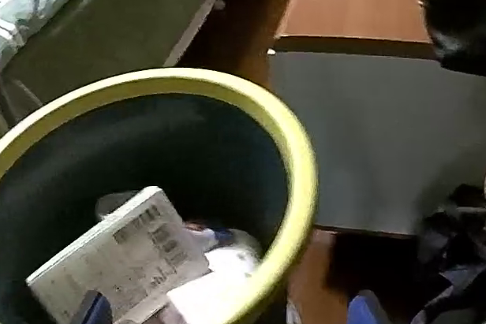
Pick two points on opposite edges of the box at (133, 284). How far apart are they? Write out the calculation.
True size ≈ 8.0 cm
Endpoints: (87, 231), (159, 314)
Size in pixels = sqrt((159 - 87)^2 + (314 - 231)^2) = 110 px
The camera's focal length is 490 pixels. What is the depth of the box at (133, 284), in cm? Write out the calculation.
Depth = focal length * true size / size in pixels = 490 * 8.0 / 110 = 35.6 cm
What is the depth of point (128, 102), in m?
0.361
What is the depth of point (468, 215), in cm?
64.5
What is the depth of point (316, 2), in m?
0.644
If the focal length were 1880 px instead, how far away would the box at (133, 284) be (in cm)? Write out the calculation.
Depth = focal length * true size / size in pixels = 1880 * 8.0 / 110 = 136.7 cm
